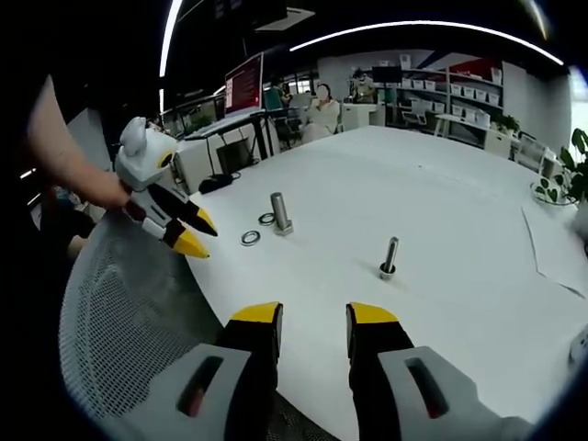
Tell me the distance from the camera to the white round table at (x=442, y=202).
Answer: 0.329 m
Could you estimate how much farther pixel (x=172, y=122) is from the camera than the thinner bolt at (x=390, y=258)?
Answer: 3.659 m
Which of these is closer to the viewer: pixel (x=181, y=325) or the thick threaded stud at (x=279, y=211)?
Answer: pixel (x=181, y=325)
